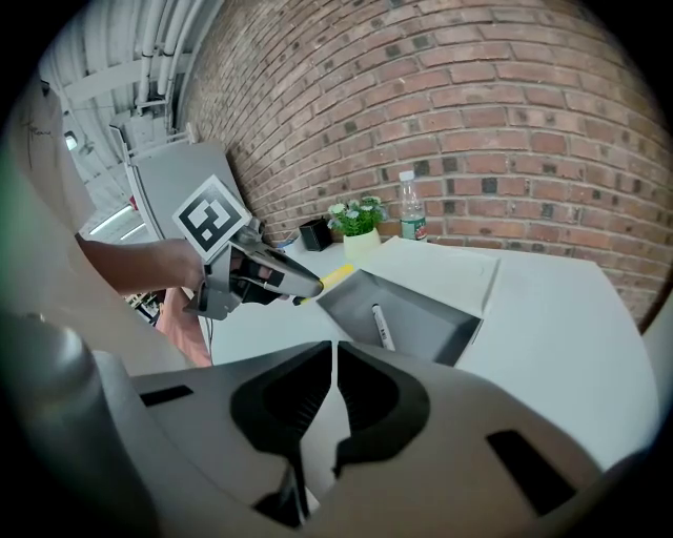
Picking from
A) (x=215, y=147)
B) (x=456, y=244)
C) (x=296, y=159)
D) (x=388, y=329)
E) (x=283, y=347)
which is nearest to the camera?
(x=388, y=329)

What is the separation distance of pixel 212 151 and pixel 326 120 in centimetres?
76.2

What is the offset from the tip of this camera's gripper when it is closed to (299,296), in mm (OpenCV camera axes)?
(-43, -12, 93)

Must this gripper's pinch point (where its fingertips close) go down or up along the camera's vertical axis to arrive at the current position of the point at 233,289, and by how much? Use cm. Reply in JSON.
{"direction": "up", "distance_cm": 2.4}

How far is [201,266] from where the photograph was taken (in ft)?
0.504

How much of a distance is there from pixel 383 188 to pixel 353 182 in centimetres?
10.8

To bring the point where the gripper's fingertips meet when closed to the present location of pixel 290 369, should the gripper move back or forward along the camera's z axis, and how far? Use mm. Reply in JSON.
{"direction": "back", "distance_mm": 37}

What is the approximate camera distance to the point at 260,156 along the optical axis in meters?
0.672

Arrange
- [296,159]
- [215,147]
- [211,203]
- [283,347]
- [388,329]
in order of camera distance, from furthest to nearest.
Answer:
[215,147] → [296,159] → [283,347] → [388,329] → [211,203]

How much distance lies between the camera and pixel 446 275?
8.90 inches

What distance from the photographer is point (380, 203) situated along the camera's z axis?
482mm

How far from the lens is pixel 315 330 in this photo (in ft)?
1.005

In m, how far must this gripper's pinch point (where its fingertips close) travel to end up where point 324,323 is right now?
0.223

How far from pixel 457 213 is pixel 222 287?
21.38 inches

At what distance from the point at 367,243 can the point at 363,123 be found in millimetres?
370

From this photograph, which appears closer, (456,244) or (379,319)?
(379,319)

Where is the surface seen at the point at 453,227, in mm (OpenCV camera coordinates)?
(342, -113, 401)

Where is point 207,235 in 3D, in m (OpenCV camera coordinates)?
(-0.126, -0.029, 0.126)

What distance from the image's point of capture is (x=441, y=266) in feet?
0.816

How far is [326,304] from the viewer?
0.306 meters

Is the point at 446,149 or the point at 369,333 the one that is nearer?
the point at 369,333

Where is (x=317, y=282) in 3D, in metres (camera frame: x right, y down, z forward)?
(-0.027, 0.022, 0.206)

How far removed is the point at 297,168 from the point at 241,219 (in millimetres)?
599

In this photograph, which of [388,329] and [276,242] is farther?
[276,242]

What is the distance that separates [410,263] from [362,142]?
401 mm

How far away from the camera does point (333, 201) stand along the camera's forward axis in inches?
23.59

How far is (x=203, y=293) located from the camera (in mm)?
157
